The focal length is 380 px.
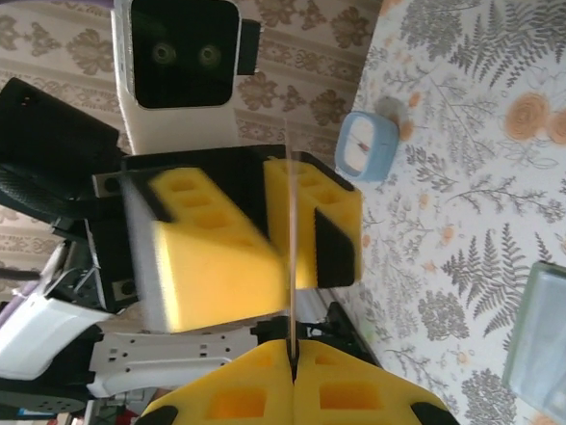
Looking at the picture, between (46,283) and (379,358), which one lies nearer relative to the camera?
(46,283)

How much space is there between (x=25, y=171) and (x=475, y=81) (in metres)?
0.39

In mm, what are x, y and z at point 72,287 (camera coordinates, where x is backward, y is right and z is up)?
(-275, -154, -55)

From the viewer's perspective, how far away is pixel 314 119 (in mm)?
714

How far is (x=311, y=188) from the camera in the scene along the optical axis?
0.14m

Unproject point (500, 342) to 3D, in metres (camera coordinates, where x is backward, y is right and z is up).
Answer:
(-0.310, 0.183, -0.110)

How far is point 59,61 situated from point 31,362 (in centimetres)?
45.3

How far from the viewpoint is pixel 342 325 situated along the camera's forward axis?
554 millimetres

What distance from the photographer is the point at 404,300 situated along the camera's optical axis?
442 millimetres

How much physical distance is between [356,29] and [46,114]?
0.60m

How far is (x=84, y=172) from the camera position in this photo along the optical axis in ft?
0.66

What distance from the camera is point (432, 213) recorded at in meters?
0.41

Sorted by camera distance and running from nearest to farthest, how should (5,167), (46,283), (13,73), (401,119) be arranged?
(5,167)
(46,283)
(401,119)
(13,73)

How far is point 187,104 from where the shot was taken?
6.25 inches

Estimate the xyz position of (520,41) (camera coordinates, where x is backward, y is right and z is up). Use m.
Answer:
(-0.331, 0.213, 0.153)

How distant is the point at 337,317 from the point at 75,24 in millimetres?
599

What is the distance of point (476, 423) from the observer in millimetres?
321

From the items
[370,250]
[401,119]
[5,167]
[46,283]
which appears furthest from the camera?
[370,250]

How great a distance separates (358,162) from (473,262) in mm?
222

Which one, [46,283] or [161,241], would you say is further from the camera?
[46,283]

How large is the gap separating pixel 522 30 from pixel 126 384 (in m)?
0.54

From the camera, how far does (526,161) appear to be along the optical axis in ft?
1.02

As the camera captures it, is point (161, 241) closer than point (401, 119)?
Yes
